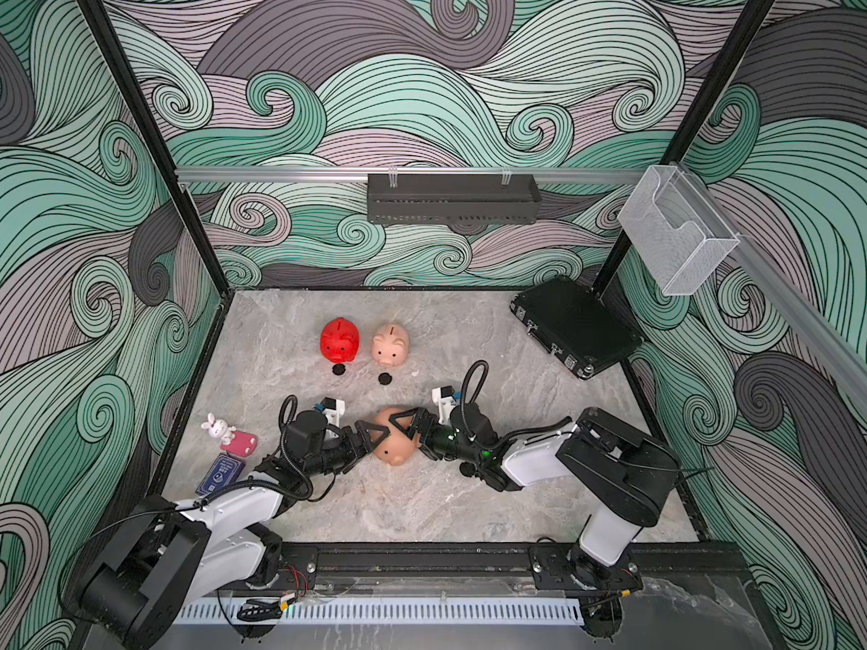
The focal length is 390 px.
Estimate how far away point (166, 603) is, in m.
0.413
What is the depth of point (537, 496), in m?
0.840
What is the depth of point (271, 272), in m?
1.224
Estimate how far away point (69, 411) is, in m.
0.690
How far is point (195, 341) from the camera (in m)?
1.113
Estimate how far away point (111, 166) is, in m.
0.787
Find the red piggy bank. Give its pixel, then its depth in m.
(340, 339), 0.994 m
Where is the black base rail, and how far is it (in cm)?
(504, 567), 76.0 cm
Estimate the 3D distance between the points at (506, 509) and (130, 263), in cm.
95.6
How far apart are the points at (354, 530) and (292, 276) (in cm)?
75.9
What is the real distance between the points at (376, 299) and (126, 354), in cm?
65.4
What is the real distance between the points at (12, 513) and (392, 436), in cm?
60.9
